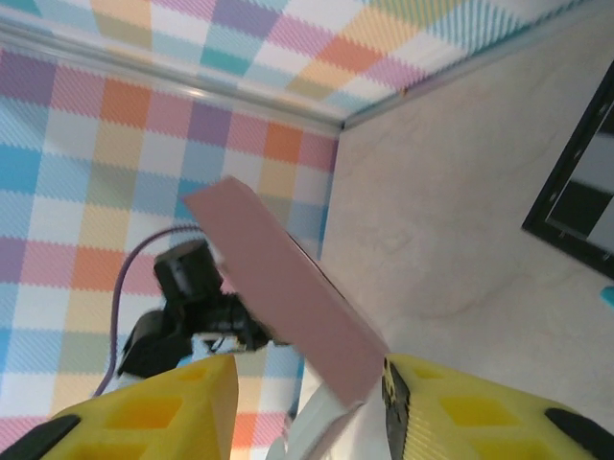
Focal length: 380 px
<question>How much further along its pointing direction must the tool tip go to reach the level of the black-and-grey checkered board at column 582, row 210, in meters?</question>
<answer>0.221m.</answer>
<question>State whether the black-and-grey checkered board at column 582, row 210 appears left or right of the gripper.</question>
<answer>Right.</answer>
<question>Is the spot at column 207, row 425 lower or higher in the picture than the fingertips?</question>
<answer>Lower.</answer>
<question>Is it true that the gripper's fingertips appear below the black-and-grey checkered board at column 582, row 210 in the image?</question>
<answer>Yes.</answer>
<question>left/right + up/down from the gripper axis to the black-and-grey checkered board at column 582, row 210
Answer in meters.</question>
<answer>Right: 0.231m, down: 0.049m.</answer>
